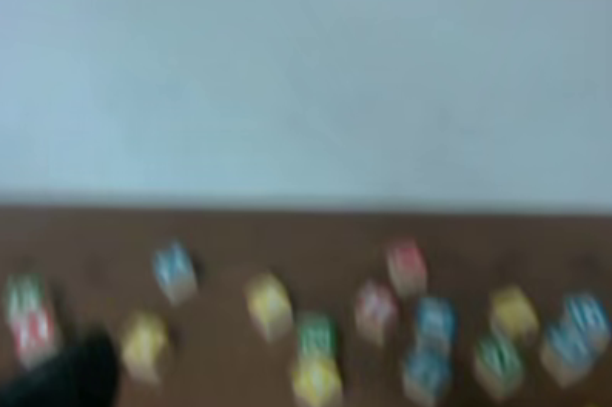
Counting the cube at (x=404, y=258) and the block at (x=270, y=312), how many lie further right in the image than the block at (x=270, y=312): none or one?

one

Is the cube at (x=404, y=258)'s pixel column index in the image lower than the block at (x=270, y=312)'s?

no

